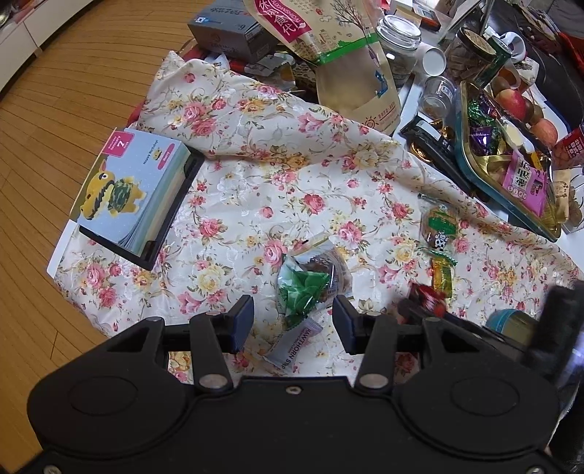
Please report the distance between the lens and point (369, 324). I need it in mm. Roughly 99 mm from the viewpoint.
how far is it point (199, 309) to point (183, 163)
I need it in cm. roughly 16.6 cm
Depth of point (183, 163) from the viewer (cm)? About 28.8 cm.
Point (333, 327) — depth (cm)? It's about 28.6 cm away.
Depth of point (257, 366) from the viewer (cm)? I'd say 26.5 cm.
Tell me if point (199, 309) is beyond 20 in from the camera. No.
